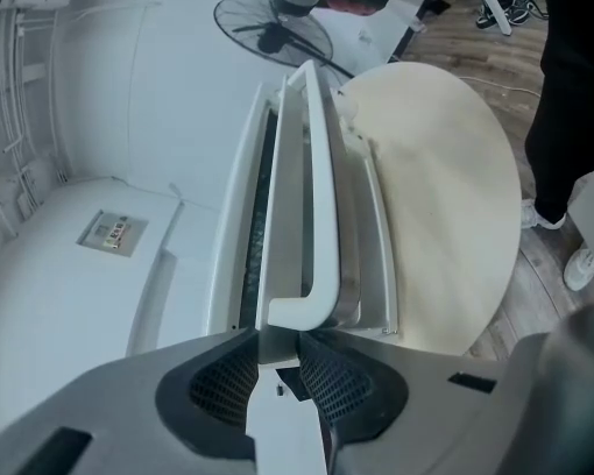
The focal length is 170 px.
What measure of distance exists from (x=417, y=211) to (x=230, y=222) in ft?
0.93

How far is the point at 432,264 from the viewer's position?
226 millimetres

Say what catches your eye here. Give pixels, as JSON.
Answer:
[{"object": "white bar handle", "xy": [324, 188]}]

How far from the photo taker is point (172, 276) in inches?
48.93

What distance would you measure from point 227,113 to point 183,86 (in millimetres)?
446

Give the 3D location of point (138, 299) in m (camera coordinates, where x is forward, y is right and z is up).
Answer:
(0.892, -1.090, -0.440)

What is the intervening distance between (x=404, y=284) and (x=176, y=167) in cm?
195.8

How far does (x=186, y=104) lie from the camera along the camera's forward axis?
109.5 centimetres

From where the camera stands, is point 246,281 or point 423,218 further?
point 423,218

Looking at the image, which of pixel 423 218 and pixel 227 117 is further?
pixel 227 117

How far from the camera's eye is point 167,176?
1464mm

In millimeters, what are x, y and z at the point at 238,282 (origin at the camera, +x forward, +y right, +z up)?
(132, -46, -36)

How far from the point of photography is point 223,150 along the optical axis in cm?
146.0

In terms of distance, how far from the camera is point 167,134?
1.21m

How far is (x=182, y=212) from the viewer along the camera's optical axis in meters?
1.61

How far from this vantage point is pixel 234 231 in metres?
0.14

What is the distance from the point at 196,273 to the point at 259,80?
1717mm

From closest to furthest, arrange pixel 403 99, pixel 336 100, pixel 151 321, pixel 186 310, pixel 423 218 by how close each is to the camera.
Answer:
pixel 423 218 < pixel 403 99 < pixel 336 100 < pixel 151 321 < pixel 186 310
